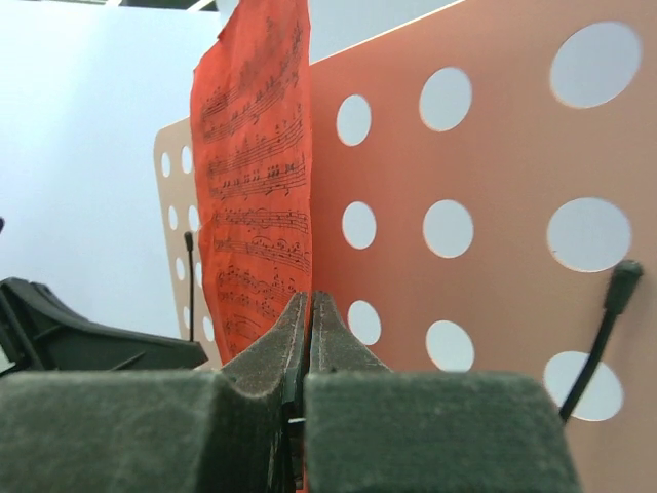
The distance between the camera and pixel (605, 226) comes out to 101 mm.
Pixel (429, 68) sits deeper in the scene than pixel (285, 459), by 68 mm.
The distance between the lens and pixel (587, 187) is 103 mm.
Measured from the camera, pixel (475, 326) is 134 mm away.
From where the picture was taken, pixel (140, 256) is about 688 mm away.
The camera sees pixel (44, 185) at a depth of 587 mm.
The direct distance between pixel (475, 326) and pixel (140, 256) works out to 670 mm.
